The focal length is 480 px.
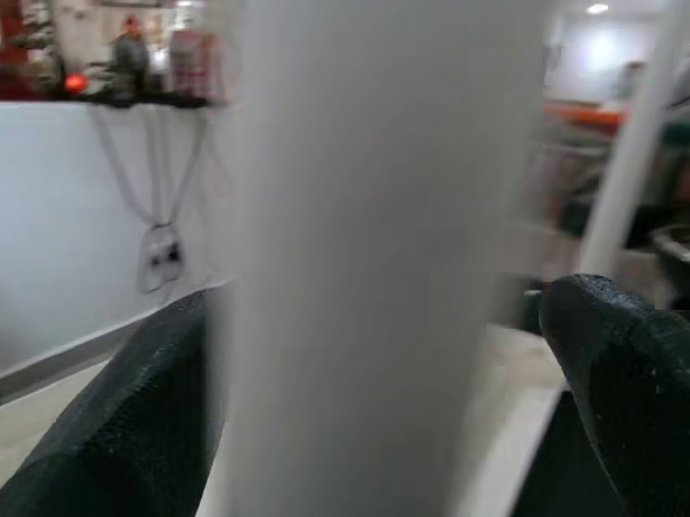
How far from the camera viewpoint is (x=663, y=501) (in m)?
0.06

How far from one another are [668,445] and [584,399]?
20mm

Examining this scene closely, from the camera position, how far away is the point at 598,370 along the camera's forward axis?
0.08 metres

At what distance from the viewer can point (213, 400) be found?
0.262 feet

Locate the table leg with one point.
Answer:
(367,254)

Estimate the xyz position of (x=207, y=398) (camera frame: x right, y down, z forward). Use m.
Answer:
(-0.022, 0.023, 0.078)

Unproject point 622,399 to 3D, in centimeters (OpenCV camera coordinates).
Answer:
(4.2, 2.1, 7.0)

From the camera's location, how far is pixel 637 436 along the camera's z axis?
6.8cm

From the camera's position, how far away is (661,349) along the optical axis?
6.6 cm

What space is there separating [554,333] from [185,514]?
0.241 ft

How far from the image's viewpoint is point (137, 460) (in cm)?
6.3

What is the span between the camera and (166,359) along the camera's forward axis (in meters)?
0.07

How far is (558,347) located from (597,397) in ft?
0.06

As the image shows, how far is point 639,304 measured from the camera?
0.08 m

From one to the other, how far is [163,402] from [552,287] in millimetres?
78
